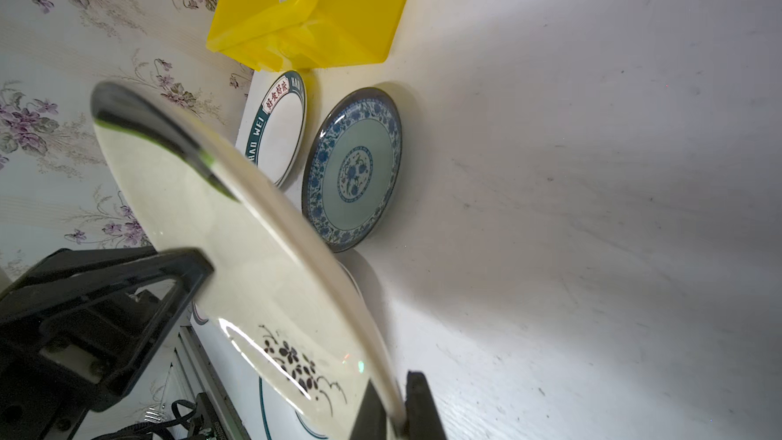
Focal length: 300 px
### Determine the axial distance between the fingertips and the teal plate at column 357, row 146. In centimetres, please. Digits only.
23.6

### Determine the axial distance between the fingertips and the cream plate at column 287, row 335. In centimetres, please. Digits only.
4.9

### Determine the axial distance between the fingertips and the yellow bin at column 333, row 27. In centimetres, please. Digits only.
23.3

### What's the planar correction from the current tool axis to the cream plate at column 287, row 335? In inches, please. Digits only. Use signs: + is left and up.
2.1, -1.2

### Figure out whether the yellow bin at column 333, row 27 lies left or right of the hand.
left

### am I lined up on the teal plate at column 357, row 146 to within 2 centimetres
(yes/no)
No

